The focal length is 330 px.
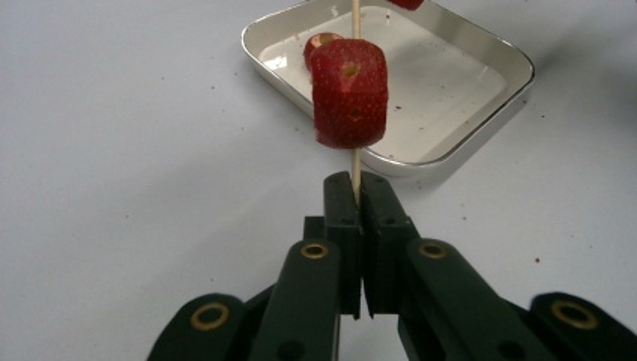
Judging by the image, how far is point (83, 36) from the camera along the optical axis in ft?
0.720

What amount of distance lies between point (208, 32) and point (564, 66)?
0.267 m

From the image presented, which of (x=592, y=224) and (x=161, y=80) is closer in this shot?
(x=592, y=224)

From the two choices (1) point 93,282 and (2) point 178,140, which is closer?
(1) point 93,282

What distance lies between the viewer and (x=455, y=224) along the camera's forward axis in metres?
0.159

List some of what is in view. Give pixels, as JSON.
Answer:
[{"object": "loose slice", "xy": [319, 42]}]

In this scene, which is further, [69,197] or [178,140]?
[178,140]

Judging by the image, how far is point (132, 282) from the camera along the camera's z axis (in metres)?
0.131

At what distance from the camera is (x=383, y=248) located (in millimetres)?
73

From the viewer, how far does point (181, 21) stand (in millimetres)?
238

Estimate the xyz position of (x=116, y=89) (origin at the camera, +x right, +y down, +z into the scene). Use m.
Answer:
(-0.121, -0.054, 0.193)

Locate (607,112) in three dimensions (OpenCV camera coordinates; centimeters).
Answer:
(19.5, -4.6, 21.9)

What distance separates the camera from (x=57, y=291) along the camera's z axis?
127 millimetres

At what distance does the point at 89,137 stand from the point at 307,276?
167 millimetres

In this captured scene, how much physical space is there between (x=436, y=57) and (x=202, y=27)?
17.1 cm

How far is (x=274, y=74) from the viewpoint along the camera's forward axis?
18.4 centimetres

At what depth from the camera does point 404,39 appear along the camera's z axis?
0.798 ft

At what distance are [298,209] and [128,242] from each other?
75 millimetres
